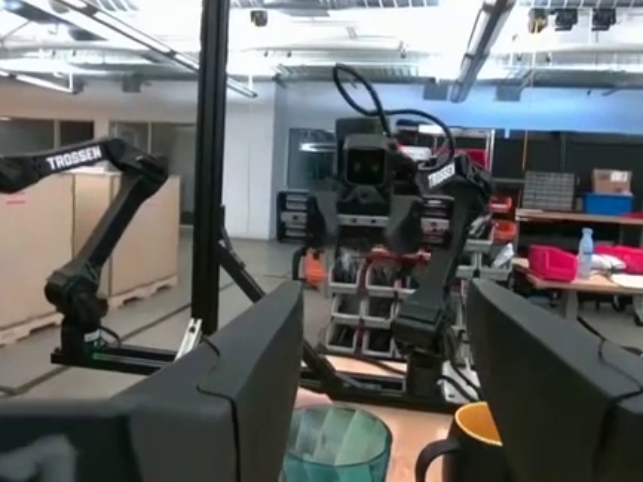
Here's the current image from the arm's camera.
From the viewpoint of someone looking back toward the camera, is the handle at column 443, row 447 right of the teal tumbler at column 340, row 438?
No
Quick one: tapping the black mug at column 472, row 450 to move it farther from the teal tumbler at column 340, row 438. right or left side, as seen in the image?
Left
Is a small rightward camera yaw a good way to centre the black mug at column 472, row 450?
Yes
